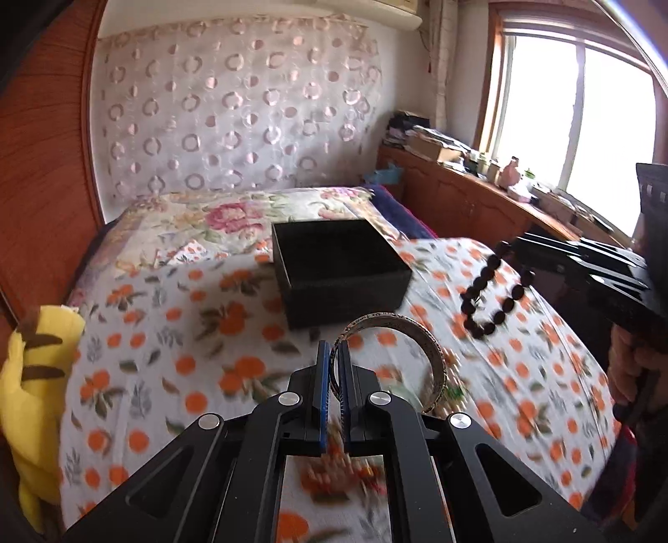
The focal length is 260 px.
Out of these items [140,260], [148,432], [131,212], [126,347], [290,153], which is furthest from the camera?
[290,153]

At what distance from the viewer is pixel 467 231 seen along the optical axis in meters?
1.436

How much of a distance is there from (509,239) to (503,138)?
0.995 m

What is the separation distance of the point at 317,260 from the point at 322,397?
0.270 meters

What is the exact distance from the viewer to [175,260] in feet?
2.217

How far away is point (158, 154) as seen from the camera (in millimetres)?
1438

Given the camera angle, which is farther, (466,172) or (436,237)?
(466,172)

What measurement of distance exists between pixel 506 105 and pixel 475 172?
690mm

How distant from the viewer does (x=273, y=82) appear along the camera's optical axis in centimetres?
144.5

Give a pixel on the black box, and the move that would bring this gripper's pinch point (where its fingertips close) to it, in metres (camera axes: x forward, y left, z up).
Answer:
(338, 267), offset (0.215, -0.007, 0.057)

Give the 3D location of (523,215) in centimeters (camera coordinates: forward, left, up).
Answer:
(103.7, -99.3, 36.0)

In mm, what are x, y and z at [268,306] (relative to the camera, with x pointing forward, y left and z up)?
(274, 71, -24)

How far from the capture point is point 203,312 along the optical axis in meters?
0.253

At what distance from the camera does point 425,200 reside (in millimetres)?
1734

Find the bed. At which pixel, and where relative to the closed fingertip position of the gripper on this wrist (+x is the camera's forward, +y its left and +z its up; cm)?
[167, 334], offset (9.1, 17.1, -1.7)

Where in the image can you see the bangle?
(411,347)

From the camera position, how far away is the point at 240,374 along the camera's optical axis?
0.205 m

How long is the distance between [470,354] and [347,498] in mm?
194

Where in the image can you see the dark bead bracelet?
(493,293)

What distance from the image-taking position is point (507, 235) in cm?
116.9

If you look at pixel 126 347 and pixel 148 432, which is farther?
pixel 126 347
